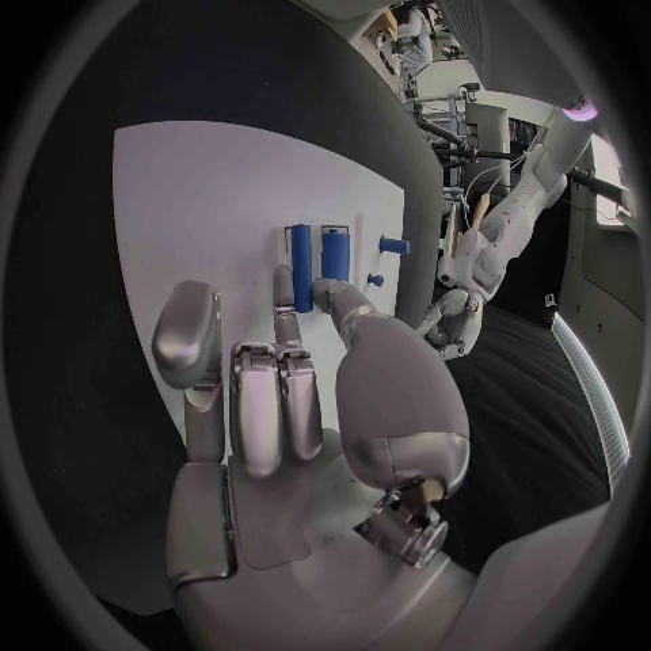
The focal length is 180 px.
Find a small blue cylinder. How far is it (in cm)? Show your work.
Position in the image: (335, 257)
Endpoints: (322, 255), (349, 255)
Apparent span = 349 - 322 = 27 px
True span ≈ 2.5 cm
Distance = focal length * true span / apparent span = 180 * 2.5 / 27 = 16.7 cm
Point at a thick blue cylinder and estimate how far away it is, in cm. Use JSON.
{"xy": [403, 247], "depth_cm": 22.4}
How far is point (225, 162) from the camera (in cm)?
9.8
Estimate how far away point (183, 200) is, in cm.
8.6
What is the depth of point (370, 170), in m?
0.215
